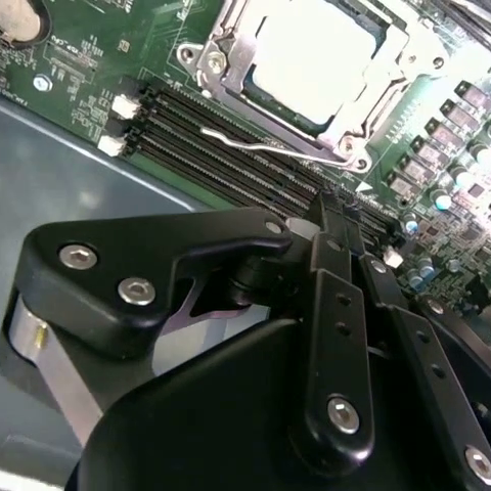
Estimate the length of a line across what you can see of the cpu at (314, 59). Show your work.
True size ≈ 4.4 cm
Edges: (264, 24), (353, 86)
Apparent size = sqrt((353 - 264)^2 + (86 - 24)^2) = 108 px
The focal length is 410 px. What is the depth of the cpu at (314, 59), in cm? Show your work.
Depth = focal length * true size / apparent size = 410 * 4.4 / 108 = 16.7 cm
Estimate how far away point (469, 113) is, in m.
0.185
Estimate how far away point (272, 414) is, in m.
0.065
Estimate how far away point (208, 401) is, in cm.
6.3
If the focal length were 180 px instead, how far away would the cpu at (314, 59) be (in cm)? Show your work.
Depth = focal length * true size / apparent size = 180 * 4.4 / 108 = 7.3 cm
